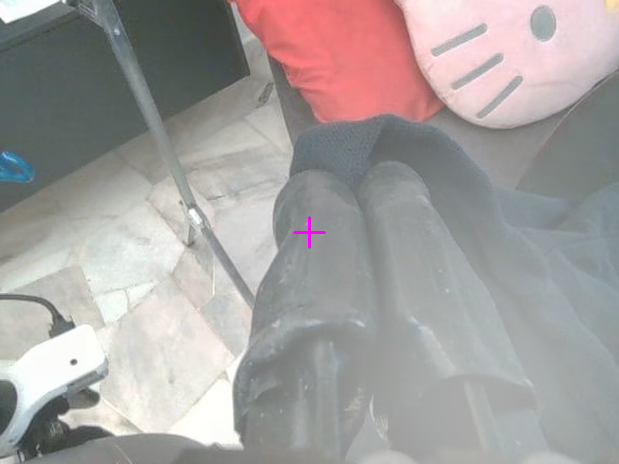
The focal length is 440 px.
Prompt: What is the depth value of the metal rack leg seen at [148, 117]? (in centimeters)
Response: 67.3

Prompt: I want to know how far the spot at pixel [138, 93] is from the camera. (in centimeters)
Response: 64.4

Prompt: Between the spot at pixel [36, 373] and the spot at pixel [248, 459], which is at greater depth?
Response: spot at pixel [36, 373]

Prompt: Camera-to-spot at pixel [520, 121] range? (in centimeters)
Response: 63.3

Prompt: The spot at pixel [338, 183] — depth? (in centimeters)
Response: 8.4

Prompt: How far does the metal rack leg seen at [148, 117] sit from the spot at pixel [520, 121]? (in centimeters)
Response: 55.7

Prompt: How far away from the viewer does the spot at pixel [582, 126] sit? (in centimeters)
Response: 37.1

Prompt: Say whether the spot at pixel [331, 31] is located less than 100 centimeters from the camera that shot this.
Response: yes

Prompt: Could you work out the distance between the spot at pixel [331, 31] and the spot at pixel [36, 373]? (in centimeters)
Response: 59.6

